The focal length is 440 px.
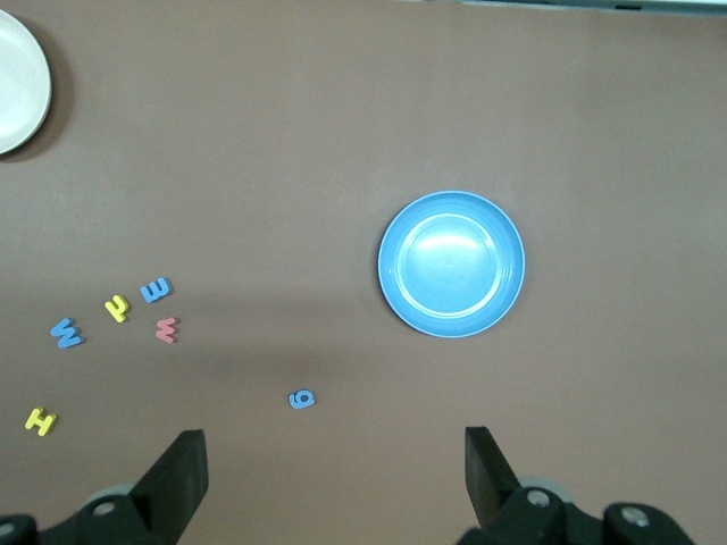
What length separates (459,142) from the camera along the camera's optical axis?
601mm

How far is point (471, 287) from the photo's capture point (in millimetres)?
604

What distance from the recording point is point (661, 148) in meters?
0.603

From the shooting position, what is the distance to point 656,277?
24.11 inches

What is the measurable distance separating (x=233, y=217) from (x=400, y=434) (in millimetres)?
383

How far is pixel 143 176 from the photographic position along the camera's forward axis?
60.0 centimetres

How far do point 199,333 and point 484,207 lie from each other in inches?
16.86

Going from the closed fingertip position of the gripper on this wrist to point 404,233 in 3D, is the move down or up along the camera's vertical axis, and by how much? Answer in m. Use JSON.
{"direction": "up", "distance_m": 0.115}

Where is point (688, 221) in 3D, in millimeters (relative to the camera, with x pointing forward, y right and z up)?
(608, 452, 73)

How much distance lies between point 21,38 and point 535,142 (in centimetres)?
69.9

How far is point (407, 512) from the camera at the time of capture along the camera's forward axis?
0.628m

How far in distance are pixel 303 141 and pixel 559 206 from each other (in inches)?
14.31

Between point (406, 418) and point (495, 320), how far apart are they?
187 millimetres

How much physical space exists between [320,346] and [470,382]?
0.217 meters

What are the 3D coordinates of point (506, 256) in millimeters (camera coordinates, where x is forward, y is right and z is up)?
(597, 191, 25)

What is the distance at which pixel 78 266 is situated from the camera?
0.606 meters

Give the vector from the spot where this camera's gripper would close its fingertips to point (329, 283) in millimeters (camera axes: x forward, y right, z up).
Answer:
(446, -39, 47)

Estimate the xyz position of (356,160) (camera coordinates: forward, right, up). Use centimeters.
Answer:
(60.2, -1.3, 15.6)

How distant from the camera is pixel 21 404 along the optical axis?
2.020 ft

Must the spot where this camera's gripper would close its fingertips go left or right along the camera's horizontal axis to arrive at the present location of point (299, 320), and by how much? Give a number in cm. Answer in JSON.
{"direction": "left", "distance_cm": 8.2}

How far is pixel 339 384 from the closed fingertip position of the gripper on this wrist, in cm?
46.4

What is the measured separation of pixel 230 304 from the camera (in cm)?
61.0
